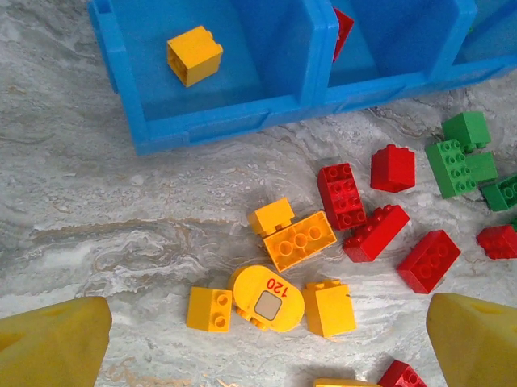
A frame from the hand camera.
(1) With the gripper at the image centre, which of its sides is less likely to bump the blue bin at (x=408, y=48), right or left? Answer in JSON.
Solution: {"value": "left"}
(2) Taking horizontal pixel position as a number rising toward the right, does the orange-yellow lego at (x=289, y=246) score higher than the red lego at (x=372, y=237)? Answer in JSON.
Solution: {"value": "no"}
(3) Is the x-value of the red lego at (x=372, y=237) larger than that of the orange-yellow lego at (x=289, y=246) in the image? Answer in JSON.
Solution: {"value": "yes"}
